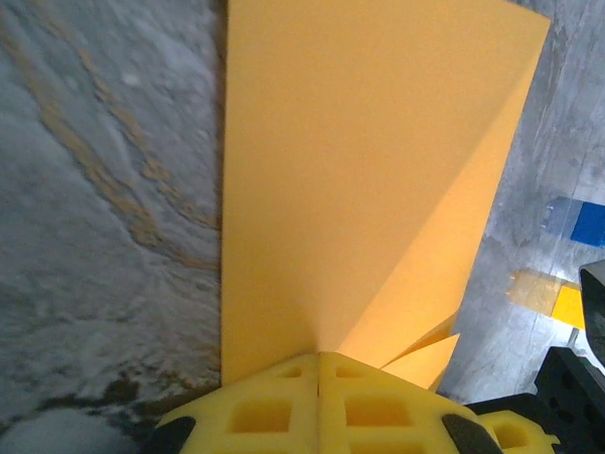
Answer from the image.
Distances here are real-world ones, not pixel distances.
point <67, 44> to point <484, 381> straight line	26.0 cm
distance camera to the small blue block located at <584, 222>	30.0 cm
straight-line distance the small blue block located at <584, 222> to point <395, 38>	30.1 cm
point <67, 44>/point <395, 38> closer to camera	Point <67, 44>
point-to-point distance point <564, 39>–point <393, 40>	12.5 cm
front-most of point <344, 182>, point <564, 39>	Point <344, 182>
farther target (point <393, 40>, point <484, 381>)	Point <484, 381>
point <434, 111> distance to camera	9.5 cm
